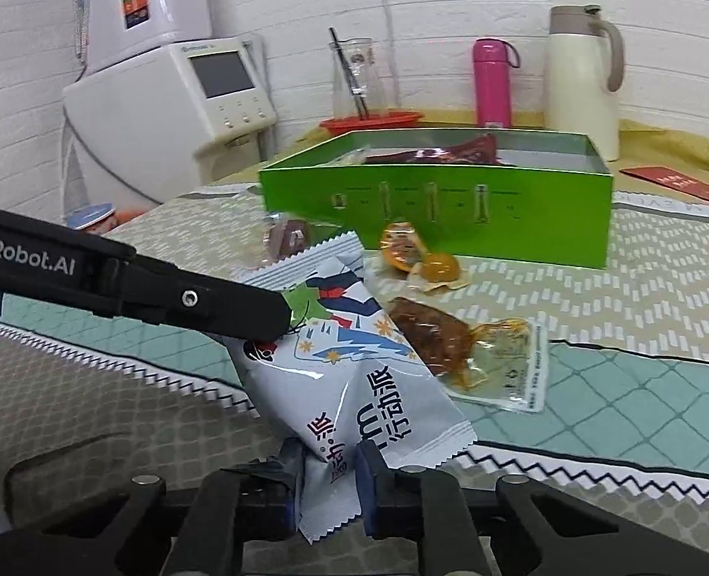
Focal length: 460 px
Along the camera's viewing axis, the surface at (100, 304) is 10.2 cm out.
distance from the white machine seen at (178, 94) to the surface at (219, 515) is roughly 89.8 cm
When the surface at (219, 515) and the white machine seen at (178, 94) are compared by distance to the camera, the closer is the surface at (219, 515).
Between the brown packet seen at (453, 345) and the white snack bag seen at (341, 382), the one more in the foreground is the white snack bag.
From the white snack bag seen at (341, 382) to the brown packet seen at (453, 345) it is 8.4 cm.
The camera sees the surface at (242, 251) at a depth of 41.8 cm.
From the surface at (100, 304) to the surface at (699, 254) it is 42.3 cm.
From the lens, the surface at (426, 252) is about 33.9 cm away.
